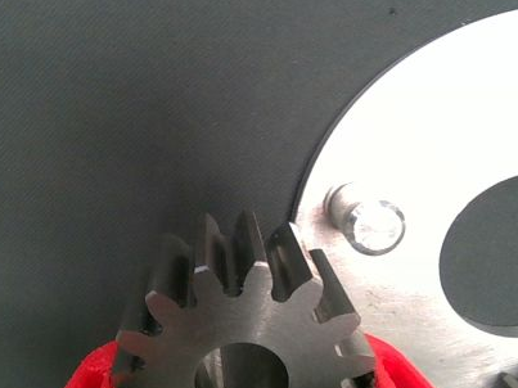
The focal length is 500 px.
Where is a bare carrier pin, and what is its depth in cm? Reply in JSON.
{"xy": [365, 224], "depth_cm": 13.0}
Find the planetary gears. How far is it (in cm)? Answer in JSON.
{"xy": [243, 361], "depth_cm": 8.9}
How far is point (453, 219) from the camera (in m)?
0.142
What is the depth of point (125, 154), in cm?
15.1
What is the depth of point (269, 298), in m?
0.074
